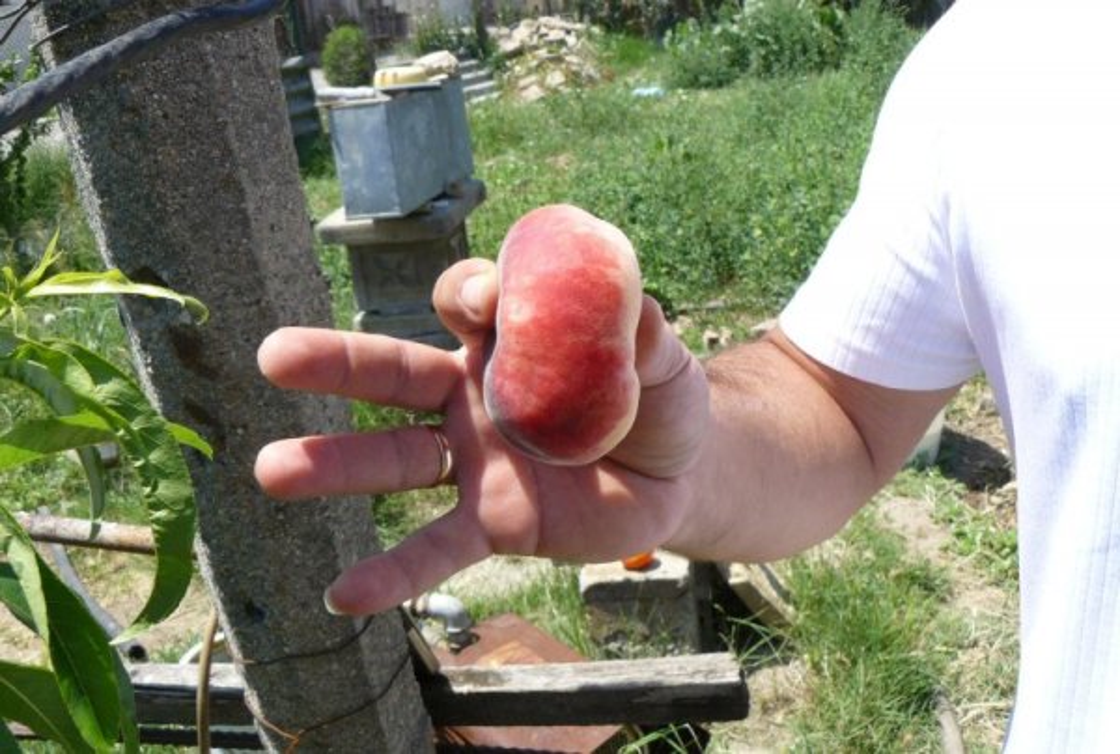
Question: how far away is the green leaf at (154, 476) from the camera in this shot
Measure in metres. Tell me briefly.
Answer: Around 0.872 m.

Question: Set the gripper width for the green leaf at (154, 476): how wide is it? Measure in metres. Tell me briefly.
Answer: About 0.034 m.

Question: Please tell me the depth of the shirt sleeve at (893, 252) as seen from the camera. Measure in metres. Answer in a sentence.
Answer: The camera is 1.089 m from the shirt sleeve at (893, 252).

